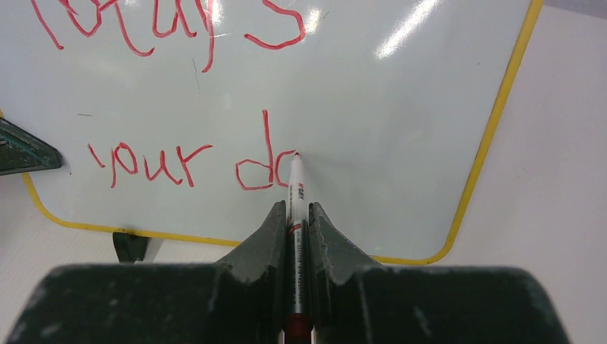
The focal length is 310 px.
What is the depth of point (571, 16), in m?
0.41
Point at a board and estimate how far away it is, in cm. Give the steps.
Position in the image: (177, 92)
Edges: (30, 131), (492, 131)
Apparent span = 492 - 30 = 462 px
Physical span ≈ 32.5 cm
Distance = focal length × physical span / apparent span = 310 × 32.5 / 462 = 21.8 cm
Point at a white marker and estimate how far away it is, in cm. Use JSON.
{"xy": [298, 207], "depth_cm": 13.8}
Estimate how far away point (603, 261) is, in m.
0.28
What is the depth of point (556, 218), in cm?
29.5
